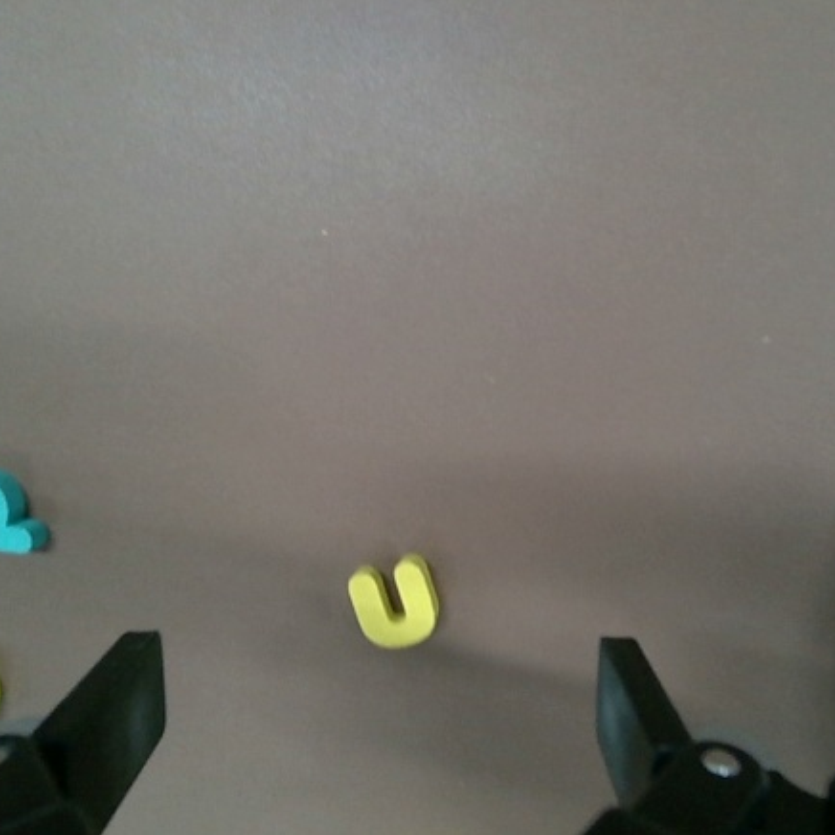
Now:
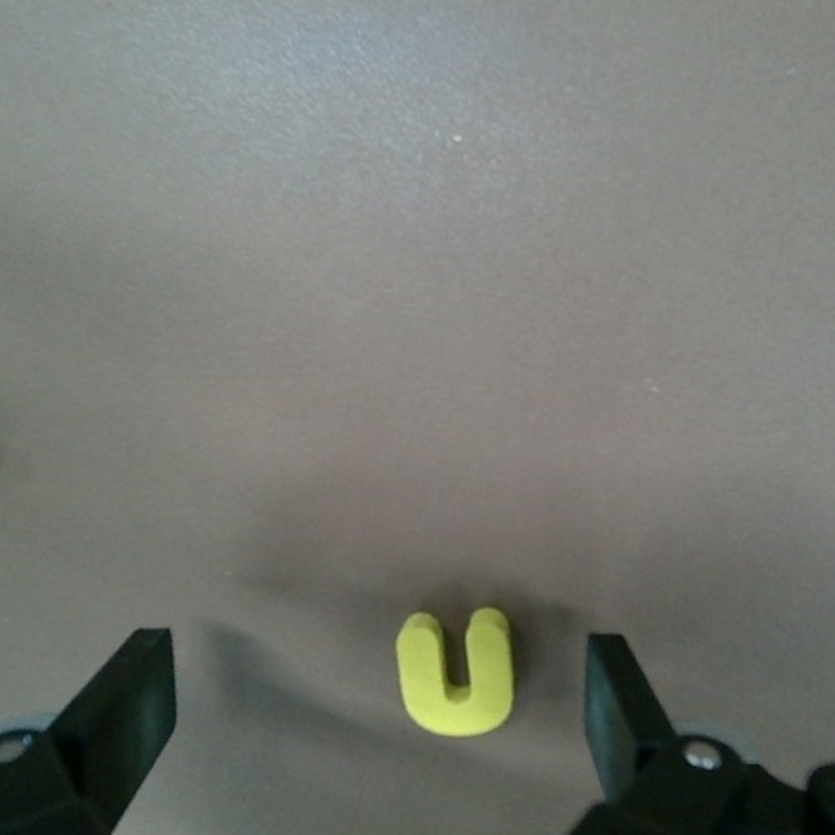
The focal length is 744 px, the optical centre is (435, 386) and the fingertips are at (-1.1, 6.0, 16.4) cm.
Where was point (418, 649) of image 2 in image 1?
[364, 592]
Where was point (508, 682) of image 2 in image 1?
[429, 602]
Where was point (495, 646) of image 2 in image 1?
[415, 578]
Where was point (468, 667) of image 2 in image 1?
[400, 597]
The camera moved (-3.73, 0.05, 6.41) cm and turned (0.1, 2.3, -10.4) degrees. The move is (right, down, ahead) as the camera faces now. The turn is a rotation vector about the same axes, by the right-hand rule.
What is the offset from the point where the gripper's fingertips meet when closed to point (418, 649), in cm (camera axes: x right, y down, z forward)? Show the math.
In image 1: (364, 592)
Lens distortion: small
With the camera's turn undone = (364, 592) rotated by (-0.1, -2.3, 10.4) degrees = (297, 576)
Disparity in x = 297 - 418 = -121 px
Pixels from centre = 297 - 435 = -138 px
Depth = (focal length * move right - pixels from centre * move ahead) / disparity = (744 * (-3.73) - (-138) * 6.41) / (-121) = (-2775.12 - (-884.58)) / (-121) = -1890.54 / (-121) = 15.6 cm
Right of the camera = (x - centre x) * depth / focal length = (418 - 435) * 15.6 / 744 = -0.4 cm
Down from the camera = (y - centre y) * depth / focal length = (649 - 386) * 15.6 / 744 = 5.5 cm
Offset = (right, down, depth) - fingertips = (-0.4, 5.5, 15.6) - (-1.1, 6.0, 16.4) = (0.7, -0.5, -0.8) cm
Between the fingers? yes
